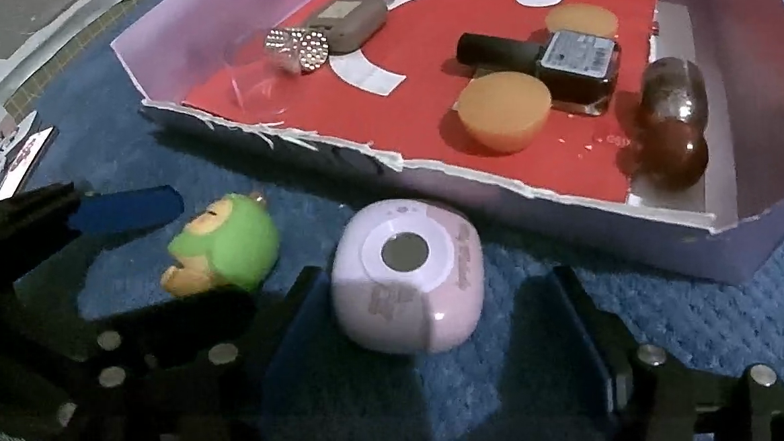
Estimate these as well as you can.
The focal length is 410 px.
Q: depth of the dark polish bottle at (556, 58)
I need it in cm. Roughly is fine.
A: 17 centimetres
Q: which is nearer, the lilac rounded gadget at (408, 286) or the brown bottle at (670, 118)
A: The lilac rounded gadget
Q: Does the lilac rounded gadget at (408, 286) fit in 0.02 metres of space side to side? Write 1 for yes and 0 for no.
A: 0
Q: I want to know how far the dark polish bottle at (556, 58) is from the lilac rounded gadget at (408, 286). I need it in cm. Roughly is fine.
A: 11 centimetres
